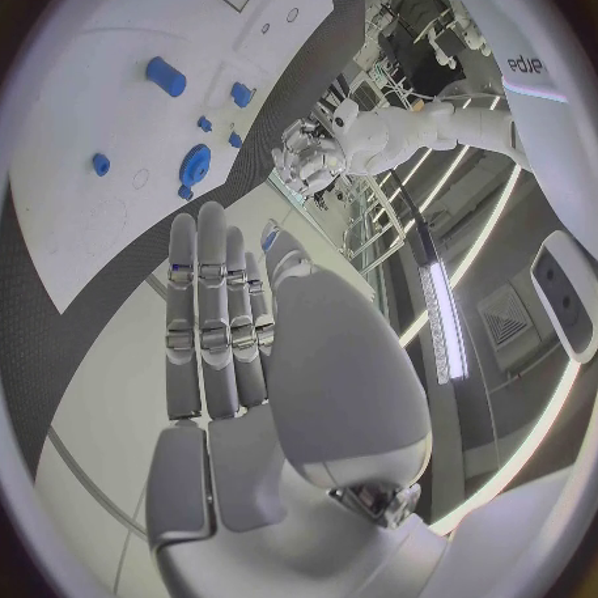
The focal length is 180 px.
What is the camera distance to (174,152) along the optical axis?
17.4cm

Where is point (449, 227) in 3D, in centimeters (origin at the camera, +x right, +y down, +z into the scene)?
(292.2, -110.4, 259.9)

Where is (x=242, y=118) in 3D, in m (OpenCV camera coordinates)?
(-0.106, -0.271, 0.256)

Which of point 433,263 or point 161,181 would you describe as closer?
point 161,181

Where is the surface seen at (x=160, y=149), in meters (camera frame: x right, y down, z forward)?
(-0.170, -0.145, 0.147)

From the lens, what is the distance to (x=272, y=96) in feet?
0.915

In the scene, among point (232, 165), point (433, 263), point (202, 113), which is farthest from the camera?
point (433, 263)

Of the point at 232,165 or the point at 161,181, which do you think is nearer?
the point at 161,181

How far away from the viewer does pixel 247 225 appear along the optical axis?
4.476ft

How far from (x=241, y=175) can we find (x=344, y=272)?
1235 mm

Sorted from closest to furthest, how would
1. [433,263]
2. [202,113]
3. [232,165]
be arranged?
[202,113] < [232,165] < [433,263]

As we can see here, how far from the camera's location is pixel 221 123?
0.220 meters

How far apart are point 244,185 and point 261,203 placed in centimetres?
90.3

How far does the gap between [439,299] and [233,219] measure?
139.3 centimetres

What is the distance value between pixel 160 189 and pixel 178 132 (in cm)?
7.6

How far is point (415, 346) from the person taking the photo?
2392mm

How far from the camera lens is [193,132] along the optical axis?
17.9cm

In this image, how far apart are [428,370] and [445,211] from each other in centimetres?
253.9

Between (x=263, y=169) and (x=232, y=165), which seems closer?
(x=232, y=165)

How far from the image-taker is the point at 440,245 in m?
2.706

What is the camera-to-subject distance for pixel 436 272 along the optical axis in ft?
1.880

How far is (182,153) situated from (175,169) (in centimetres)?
2.3

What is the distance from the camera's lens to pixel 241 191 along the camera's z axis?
597 millimetres
